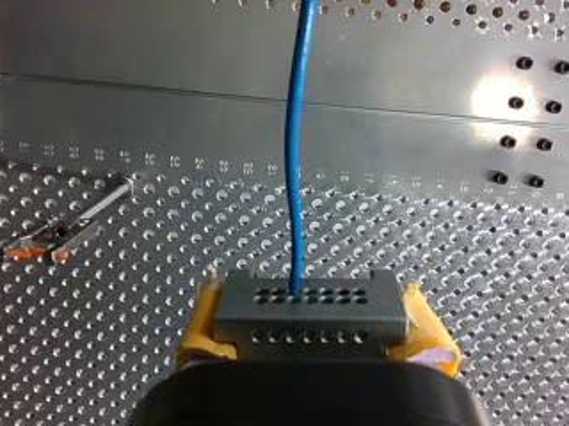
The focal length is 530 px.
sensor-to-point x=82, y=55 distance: 16.5 inches
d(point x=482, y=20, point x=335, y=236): 8.0 inches
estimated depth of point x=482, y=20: 15.9 inches
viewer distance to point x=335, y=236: 17.9 inches
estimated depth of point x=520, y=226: 17.7 inches
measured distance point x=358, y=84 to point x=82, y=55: 8.4 inches
